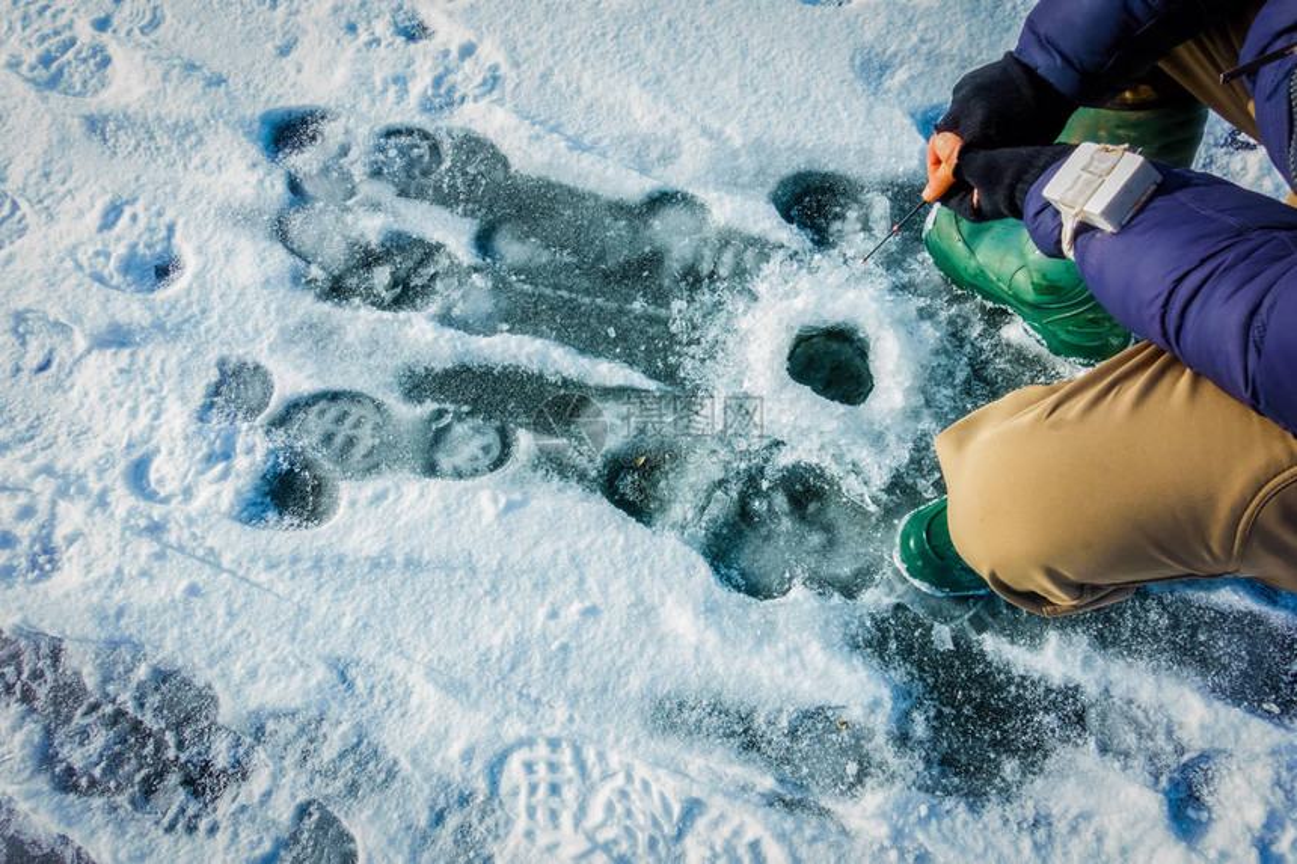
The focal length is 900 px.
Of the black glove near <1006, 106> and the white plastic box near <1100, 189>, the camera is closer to the white plastic box.
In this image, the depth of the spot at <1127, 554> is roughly 72.9 cm.
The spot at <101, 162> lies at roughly 119.7 cm from the camera.
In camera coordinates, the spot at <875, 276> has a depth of 112.9 cm.
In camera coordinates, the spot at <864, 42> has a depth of 119.6 cm.
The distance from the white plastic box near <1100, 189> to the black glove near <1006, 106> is 21.0 cm.
